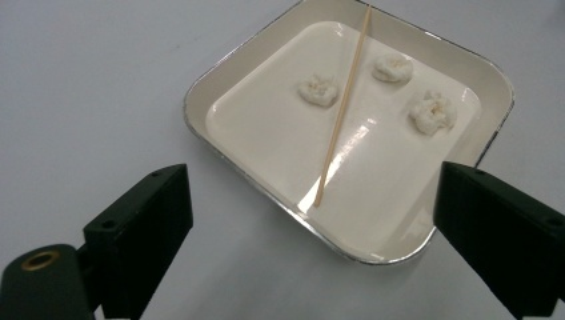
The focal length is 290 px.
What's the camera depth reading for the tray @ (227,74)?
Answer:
The camera is 0.184 metres from the tray @ (227,74).
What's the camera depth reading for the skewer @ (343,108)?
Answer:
The camera is 0.179 metres from the skewer @ (343,108).
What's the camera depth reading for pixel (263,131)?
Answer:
The camera is 0.175 metres from pixel (263,131).
